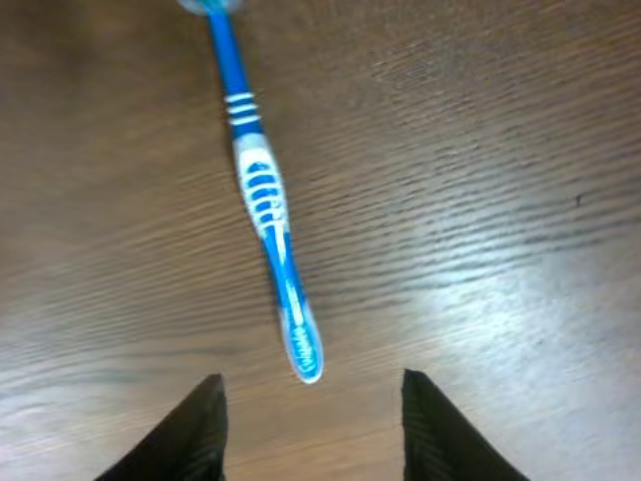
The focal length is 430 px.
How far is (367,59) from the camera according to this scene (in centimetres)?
14.1

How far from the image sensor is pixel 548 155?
16.1 centimetres

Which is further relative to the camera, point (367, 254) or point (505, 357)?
point (505, 357)

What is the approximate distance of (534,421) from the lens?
23.1 centimetres

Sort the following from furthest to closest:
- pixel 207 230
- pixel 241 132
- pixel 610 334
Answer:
pixel 610 334 → pixel 207 230 → pixel 241 132

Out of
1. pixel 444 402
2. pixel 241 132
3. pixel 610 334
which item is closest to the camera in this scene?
pixel 444 402

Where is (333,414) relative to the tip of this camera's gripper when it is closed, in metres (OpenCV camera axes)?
(0.010, 0.053, 0.124)

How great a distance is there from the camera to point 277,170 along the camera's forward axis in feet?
0.504

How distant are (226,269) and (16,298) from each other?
0.089 metres

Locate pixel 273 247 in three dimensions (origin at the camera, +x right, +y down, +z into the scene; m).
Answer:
(-0.018, 0.003, 0.165)

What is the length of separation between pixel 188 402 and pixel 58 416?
17.6 cm

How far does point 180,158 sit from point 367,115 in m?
0.067

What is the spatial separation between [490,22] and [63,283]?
18.4cm

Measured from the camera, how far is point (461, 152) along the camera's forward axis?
0.158 m

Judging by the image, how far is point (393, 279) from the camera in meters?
0.182

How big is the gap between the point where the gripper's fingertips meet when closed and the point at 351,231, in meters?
0.086

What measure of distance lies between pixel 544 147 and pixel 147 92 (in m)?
0.141

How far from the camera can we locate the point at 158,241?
16.6 cm

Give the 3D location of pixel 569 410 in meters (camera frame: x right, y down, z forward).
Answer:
(0.129, 0.088, 0.229)

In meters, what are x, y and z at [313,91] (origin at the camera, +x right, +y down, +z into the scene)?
(-0.003, -0.050, 0.144)

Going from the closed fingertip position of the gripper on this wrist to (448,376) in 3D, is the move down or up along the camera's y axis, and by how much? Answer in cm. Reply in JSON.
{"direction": "down", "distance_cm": 3.1}

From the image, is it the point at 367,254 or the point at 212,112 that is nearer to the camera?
the point at 212,112

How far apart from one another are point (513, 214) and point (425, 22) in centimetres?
8.0

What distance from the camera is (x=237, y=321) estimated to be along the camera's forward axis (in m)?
0.187

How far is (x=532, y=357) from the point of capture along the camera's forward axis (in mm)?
209

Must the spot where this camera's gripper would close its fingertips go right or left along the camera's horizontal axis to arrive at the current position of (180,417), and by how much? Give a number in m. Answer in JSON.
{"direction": "left", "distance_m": 0.020}
